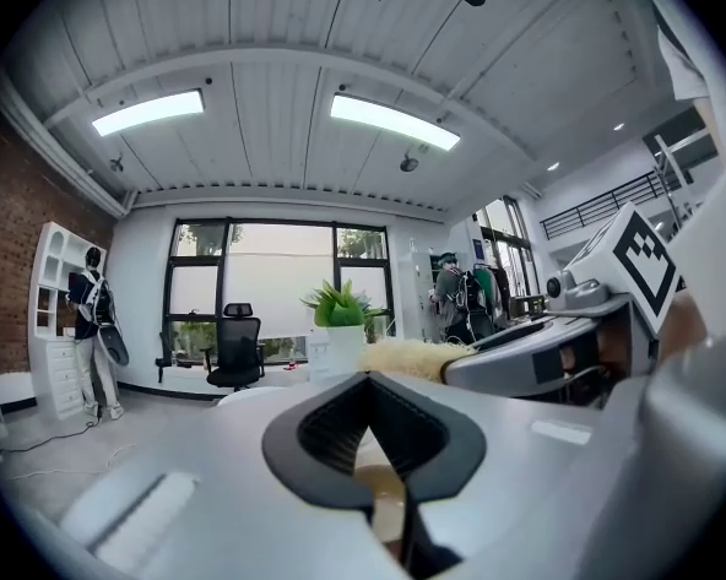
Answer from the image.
Find the depth of the spot at pixel column 236, row 294. Roughly is fine.
Answer:
That's 2.4 meters.
How much distance separates the camera from the spot at pixel column 312, row 174? Roughly is fine.
Answer:
Estimated at 2.2 meters.
Is it the spot at pixel column 269, row 350 or the spot at pixel column 380, row 248 that's farther from the camera?
Answer:
It's the spot at pixel column 380, row 248.
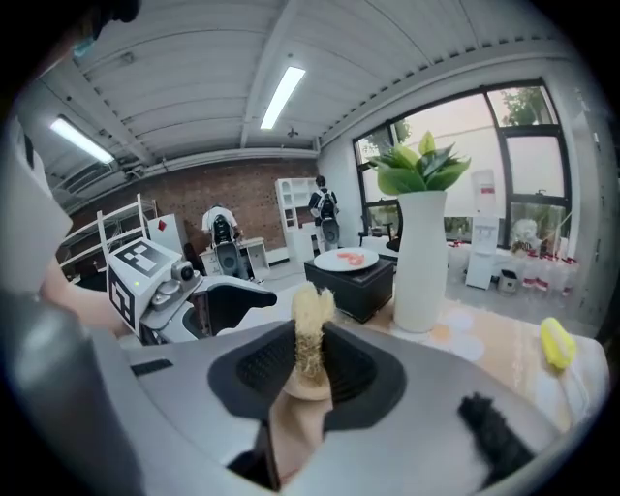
Find the depth of the spot at pixel column 368, row 243. Roughly is fine.
Answer:
That's 2.9 meters.
How much distance separates the camera from the spot at pixel column 189, row 239? Roughly is fine.
Answer:
Estimated at 2.4 meters.
Is it the spot at pixel column 431, row 291 or the spot at pixel column 223, row 188 that's farther from the camera?
Answer:
It's the spot at pixel column 223, row 188.
